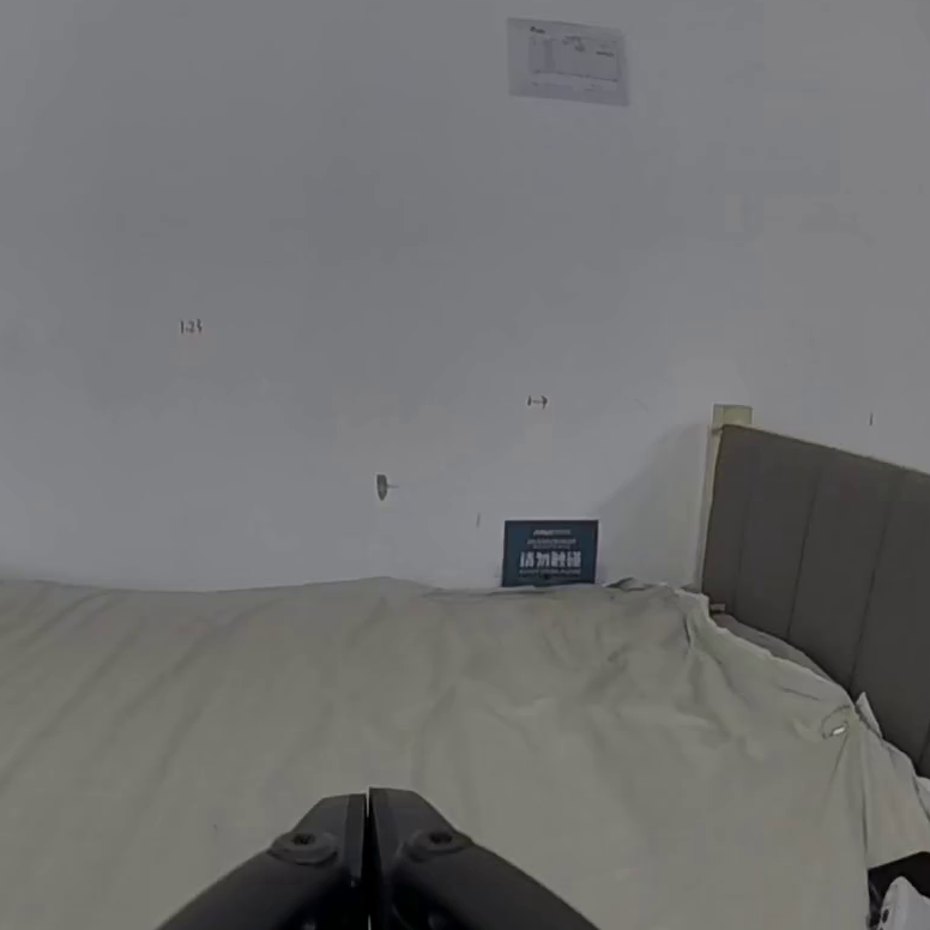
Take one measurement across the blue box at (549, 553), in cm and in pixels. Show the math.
True size ≈ 17.8 cm
Edge pixels: (503, 553), (596, 553)
Apparent size = 596 - 503 = 93 px
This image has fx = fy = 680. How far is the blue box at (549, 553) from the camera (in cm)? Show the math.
Distance = focal length · true size / apparent size = 680 · 17.8 / 93 = 130.2 cm
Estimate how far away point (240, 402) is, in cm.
117.8
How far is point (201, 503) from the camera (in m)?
1.214
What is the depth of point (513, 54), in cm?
104.6
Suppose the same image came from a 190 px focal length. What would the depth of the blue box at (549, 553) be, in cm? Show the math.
Distance = focal length · true size / apparent size = 190 · 17.8 / 93 = 36.4 cm
